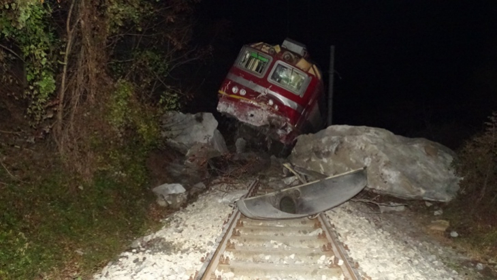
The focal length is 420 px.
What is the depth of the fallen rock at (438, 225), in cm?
716.4
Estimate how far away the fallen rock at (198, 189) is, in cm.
892.2
